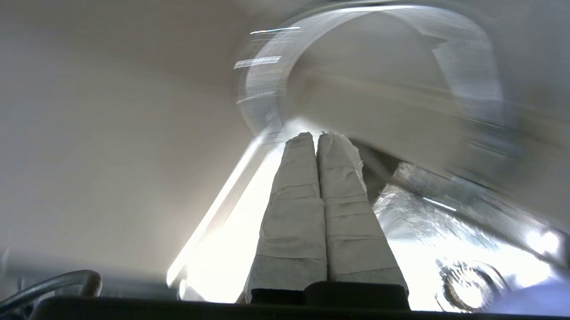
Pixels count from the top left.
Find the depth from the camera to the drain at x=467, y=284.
Estimated at 50.4 centimeters.
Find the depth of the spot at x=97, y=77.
Estimated at 43.6 centimeters.
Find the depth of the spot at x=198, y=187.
Estimated at 60.0 centimeters.
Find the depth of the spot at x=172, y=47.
Estimated at 47.9 centimeters.
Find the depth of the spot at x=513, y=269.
Estimated at 47.1 centimeters.
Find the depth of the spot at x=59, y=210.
Estimated at 47.4 centimeters.
